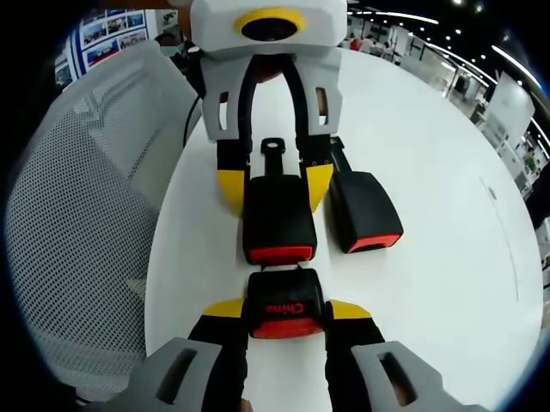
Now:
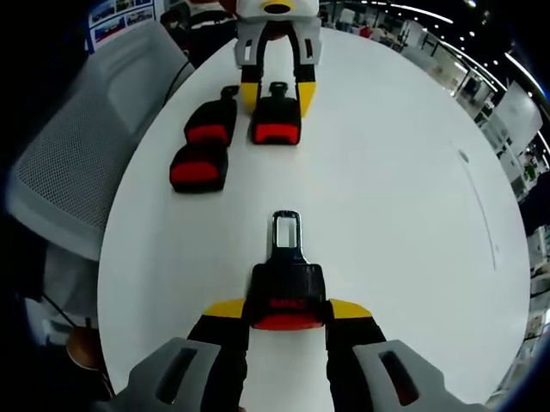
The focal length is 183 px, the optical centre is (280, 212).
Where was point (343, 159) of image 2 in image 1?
[422, 248]
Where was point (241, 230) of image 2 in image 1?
hidden
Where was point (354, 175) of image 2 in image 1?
[432, 266]
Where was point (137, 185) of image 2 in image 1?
[177, 309]
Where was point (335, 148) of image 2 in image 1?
[414, 236]
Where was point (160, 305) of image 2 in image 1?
out of view
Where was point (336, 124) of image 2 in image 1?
[407, 198]
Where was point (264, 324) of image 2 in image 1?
on the gripper
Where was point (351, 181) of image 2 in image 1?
[430, 274]
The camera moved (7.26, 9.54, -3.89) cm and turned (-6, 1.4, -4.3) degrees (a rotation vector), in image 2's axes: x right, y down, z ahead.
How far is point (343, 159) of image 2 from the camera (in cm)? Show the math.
In image 1: (422, 248)
Lens distortion: too large to triangulate
Depth by eye ≈ 19.5 cm
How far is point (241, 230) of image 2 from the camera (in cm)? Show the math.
In image 1: hidden, so can't triangulate
Depth by eye ≈ 15.5 cm
